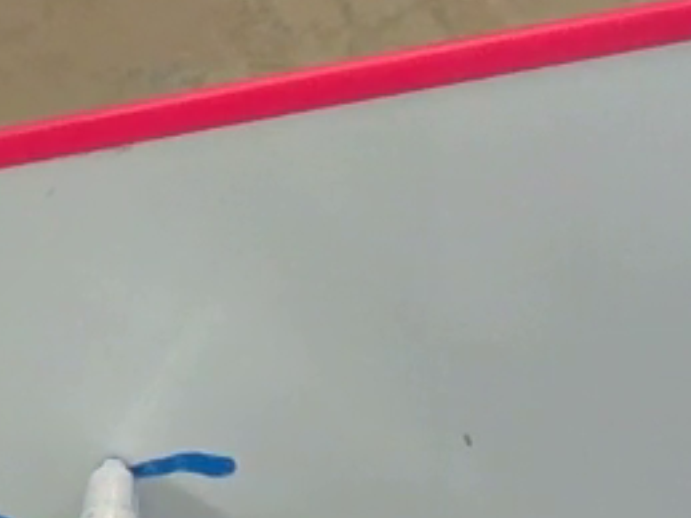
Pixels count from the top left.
[request] what is distance of the point at (x=134, y=449) to the camera
[cm] Round it.
[reply] Close to 18 cm.
[request] Does the gap between the lens and the point at (x=622, y=431) exceed 40 cm? True or false?
[reply] false
[request] Depth estimate for the point at (x=182, y=265), please. [cm] Round it.
[reply] The depth is 17 cm.
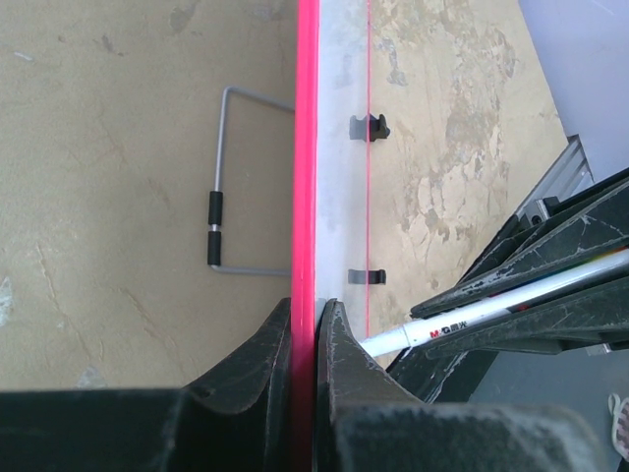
[request] what is distance of the point at (x=550, y=118) to the camera
[cm] Round it.
[reply] Close to 72 cm.
[request] Does the gap between the lens and the point at (x=207, y=348) exceed 20 cm? True or false?
[reply] true
[request] Depth estimate for the point at (x=222, y=154), please. [cm] Round it.
[reply] The depth is 36 cm.
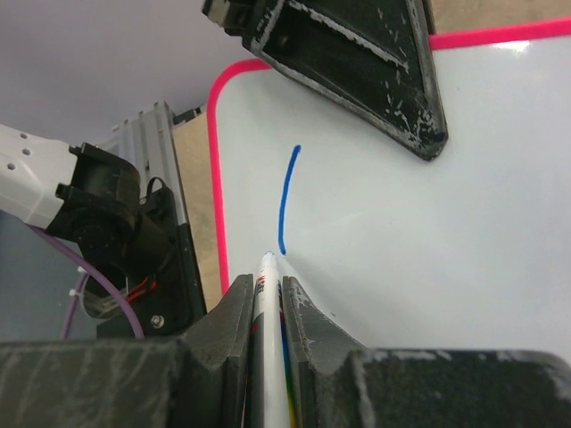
[request] what is distance of the point at (x=181, y=23) to the camera
[cm] Round it.
[reply] Close to 54 cm.
[request] Does the gap between the lens and the point at (x=519, y=92) exceed 20 cm? True or false?
[reply] false
[request] Depth estimate for the point at (x=120, y=170), please. [cm] Round it.
[reply] The depth is 35 cm.
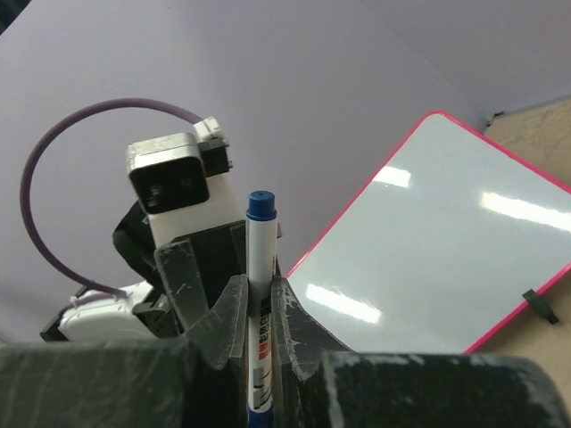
[request] what is distance of the point at (x=3, y=168) to the camera
[cm] Round it.
[reply] Close to 74 cm.
[request] Does the gap between the lens and the point at (x=20, y=265) exceed 150 cm? True or false?
[reply] false
[request] Depth estimate for the point at (x=467, y=368), please. [cm] Round it.
[reply] The depth is 3 cm.
